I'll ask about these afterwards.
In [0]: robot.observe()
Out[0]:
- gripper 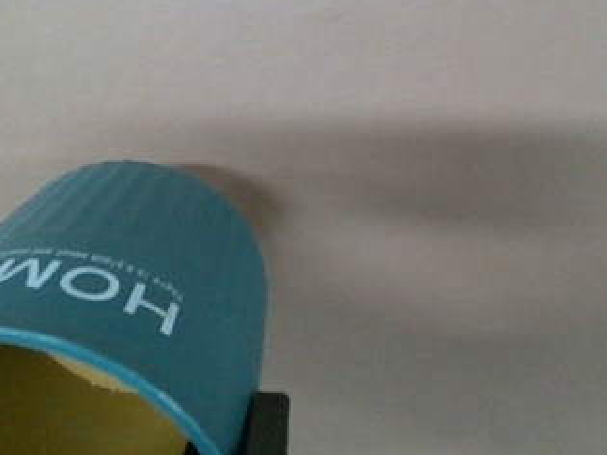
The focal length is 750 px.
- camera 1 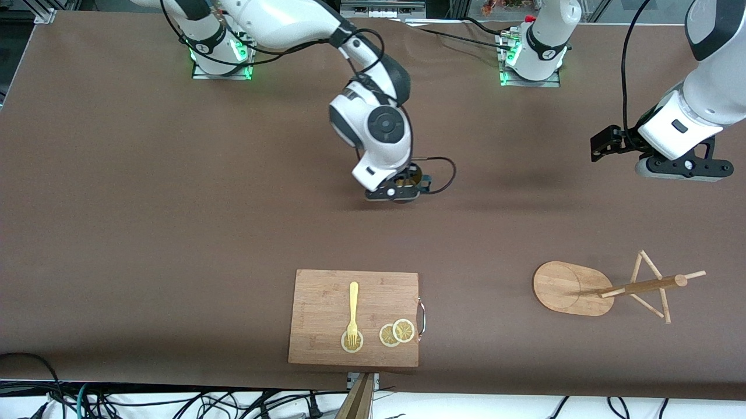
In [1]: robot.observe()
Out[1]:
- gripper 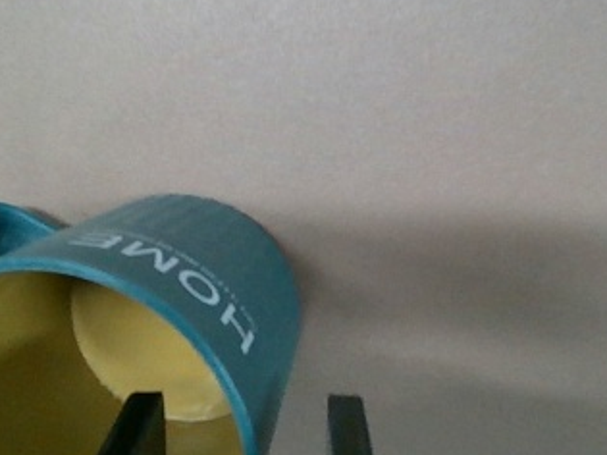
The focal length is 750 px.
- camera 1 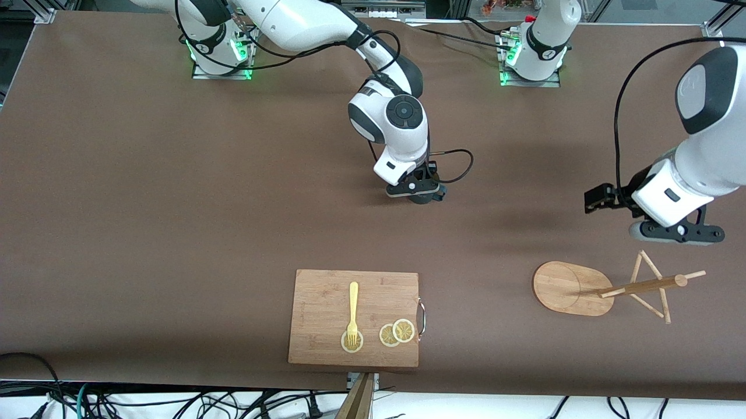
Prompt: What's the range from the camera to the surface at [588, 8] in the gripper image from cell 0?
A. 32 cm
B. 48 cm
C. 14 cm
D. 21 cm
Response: D.

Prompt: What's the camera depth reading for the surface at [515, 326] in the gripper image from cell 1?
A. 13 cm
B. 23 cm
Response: B.

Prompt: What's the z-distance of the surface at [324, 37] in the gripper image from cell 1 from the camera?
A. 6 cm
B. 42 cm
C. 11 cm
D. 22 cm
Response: D.

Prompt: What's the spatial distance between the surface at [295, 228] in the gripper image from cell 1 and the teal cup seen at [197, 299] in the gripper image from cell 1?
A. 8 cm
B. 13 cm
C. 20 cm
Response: A.

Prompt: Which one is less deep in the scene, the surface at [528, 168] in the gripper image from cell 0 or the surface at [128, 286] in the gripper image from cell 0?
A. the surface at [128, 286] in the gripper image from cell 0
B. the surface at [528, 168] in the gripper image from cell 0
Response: A.

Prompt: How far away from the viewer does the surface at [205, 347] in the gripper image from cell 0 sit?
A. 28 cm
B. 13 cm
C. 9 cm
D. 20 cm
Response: B.

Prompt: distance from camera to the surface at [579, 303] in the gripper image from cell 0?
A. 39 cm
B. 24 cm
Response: B.

